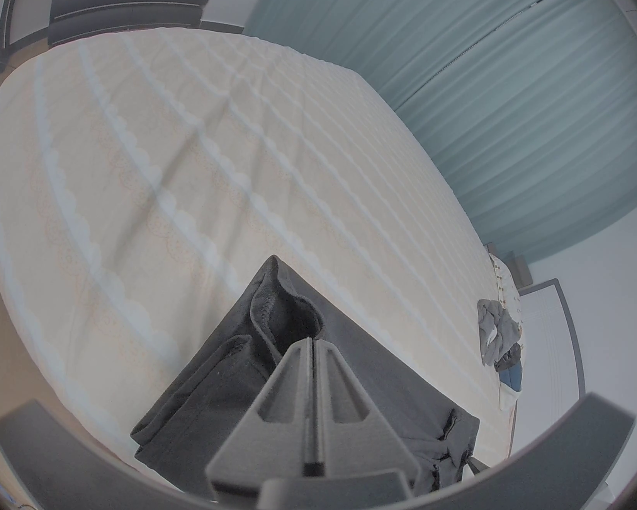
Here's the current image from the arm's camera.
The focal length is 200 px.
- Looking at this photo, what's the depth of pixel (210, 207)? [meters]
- Depth: 0.169 m.
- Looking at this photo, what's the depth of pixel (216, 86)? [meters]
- Depth: 0.218 m.
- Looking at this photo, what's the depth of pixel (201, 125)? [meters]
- Depth: 0.184 m.
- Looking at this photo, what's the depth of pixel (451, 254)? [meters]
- Depth: 0.550 m.
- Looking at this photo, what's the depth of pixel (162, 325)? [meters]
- Depth: 0.118 m.
